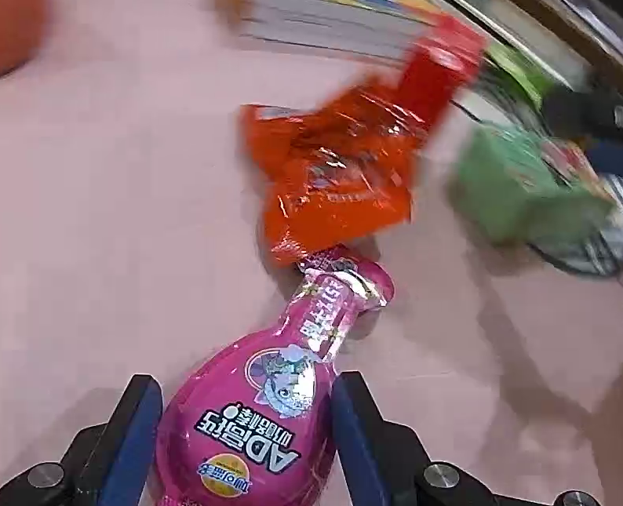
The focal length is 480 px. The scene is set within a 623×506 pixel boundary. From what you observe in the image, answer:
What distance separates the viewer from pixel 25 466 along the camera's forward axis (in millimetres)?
97

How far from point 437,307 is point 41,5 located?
217 mm

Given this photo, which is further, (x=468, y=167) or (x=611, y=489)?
(x=468, y=167)

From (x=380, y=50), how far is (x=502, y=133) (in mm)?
113

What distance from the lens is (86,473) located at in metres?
0.07

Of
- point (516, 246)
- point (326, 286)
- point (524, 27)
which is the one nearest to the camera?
point (326, 286)

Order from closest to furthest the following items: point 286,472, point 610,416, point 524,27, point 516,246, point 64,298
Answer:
point 286,472, point 64,298, point 610,416, point 516,246, point 524,27

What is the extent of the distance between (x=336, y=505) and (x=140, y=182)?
0.416ft

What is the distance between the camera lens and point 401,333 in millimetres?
163

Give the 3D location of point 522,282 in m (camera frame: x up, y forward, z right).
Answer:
(-0.013, 0.202, 0.095)

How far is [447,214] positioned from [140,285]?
0.14 meters

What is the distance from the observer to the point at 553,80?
0.30m

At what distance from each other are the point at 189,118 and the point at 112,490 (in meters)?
0.16

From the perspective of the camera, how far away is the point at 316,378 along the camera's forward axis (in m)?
0.12

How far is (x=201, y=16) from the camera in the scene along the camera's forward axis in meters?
0.26

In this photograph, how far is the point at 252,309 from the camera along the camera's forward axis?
0.490ft

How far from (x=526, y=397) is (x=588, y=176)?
13.6cm

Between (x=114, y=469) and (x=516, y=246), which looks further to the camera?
(x=516, y=246)

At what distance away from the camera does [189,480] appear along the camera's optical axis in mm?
94

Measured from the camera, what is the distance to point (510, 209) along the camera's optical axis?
202 mm

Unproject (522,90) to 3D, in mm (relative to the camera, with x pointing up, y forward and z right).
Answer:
(111, 301, 149)

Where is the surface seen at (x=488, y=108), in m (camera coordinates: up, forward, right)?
(0.094, 0.295, 0.119)
